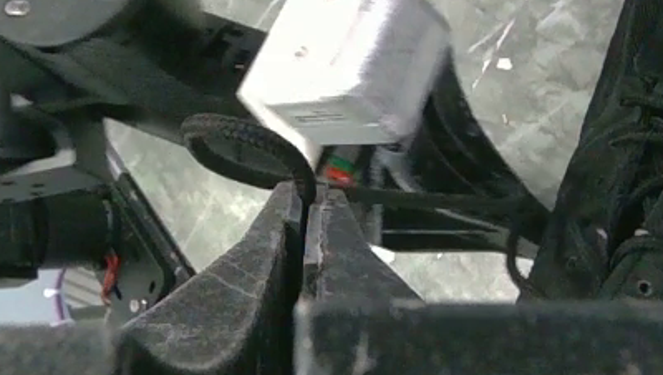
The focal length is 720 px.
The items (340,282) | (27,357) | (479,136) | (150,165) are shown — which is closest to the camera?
(27,357)

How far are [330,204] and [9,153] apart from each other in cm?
18.5

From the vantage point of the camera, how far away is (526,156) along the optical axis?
350 mm

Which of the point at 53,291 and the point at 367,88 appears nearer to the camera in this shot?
the point at 367,88

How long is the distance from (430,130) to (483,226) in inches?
2.49

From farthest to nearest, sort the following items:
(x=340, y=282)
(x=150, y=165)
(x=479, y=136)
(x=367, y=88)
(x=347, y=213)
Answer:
(x=150, y=165)
(x=479, y=136)
(x=367, y=88)
(x=347, y=213)
(x=340, y=282)

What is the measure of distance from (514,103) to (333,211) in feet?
0.821

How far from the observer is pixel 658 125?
0.234m

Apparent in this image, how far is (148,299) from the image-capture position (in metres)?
0.560

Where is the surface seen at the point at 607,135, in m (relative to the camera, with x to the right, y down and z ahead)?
(0.096, -0.018, 0.248)

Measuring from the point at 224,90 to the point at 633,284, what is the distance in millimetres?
151

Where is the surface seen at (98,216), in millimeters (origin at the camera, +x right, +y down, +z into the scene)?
(-187, 22, 584)

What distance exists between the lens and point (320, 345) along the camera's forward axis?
0.035 meters

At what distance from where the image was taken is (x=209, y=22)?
0.271m

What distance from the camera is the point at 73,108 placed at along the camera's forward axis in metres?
0.280

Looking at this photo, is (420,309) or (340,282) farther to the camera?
(340,282)

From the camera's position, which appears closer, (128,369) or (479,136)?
(128,369)

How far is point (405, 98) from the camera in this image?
0.629ft

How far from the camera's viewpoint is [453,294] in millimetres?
379

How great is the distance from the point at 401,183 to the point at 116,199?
39.3 centimetres

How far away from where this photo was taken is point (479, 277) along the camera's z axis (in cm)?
36.8

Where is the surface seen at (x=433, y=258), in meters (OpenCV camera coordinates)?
(0.054, 0.037, 0.388)

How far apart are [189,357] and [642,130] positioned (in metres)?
0.226
